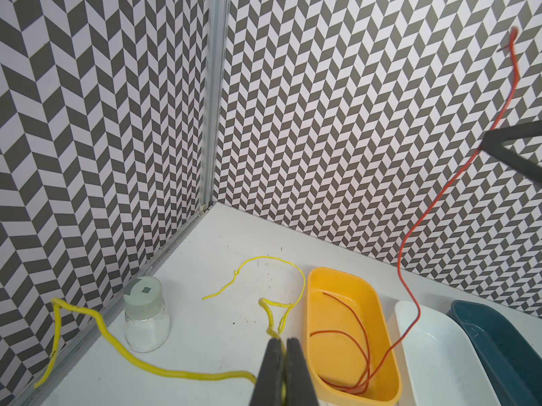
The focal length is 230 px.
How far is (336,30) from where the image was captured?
1.798 feet

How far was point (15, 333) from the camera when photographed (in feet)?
1.018

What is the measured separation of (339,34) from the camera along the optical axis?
0.549 metres

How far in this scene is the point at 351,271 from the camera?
2.139ft

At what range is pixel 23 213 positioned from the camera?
28.7 cm

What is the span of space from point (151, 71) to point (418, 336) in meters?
0.761

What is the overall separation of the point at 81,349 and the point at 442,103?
859mm

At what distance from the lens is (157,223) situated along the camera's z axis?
1.826 ft

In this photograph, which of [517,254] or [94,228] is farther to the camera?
[517,254]

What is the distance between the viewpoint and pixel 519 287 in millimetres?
666

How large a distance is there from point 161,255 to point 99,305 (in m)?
0.165

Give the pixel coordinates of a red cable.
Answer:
(431, 207)

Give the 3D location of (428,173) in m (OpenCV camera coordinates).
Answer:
(0.428, -0.075, 0.616)

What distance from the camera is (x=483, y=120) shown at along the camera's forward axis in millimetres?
535

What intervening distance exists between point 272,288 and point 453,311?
445 mm

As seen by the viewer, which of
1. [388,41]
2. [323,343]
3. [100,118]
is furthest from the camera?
[388,41]

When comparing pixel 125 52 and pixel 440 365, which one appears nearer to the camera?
pixel 125 52

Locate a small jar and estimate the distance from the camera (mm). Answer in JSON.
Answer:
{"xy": [145, 316], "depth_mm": 368}

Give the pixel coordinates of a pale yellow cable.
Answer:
(145, 365)

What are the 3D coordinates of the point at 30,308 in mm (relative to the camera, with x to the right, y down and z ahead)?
(-345, 143, 325)
